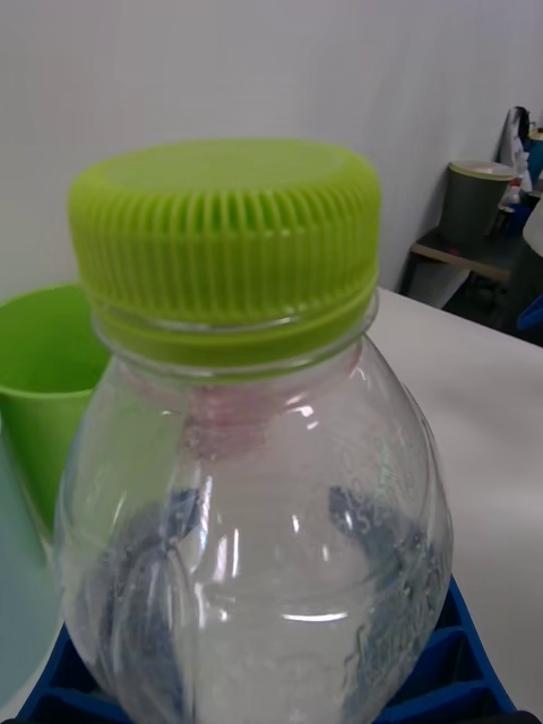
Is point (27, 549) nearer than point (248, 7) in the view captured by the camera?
Yes

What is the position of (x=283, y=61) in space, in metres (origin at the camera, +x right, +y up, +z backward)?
(0.019, 0.420, -0.610)

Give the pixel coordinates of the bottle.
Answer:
(260, 508)

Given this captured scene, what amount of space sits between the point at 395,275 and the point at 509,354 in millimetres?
735

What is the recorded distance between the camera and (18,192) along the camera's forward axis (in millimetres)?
399

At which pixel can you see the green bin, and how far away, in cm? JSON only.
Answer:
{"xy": [41, 372], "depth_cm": 42.3}

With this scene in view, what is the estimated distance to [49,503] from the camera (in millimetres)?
367

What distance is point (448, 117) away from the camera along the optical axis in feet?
4.083

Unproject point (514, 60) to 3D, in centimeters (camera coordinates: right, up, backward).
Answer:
(85.8, 106.9, -154.8)

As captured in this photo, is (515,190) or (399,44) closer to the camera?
(399,44)

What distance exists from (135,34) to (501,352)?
70.6 centimetres

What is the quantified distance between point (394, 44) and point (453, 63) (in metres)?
0.384

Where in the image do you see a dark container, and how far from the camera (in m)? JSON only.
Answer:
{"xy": [477, 204], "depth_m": 1.413}

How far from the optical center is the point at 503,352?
77.5 cm

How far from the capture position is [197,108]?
52.5cm

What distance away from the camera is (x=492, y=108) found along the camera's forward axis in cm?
158.4

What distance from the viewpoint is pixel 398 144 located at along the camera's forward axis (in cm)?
103.9

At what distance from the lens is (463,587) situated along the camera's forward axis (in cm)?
42.8

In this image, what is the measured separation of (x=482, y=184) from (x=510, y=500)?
3.864 feet

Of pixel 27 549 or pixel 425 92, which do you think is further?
pixel 425 92
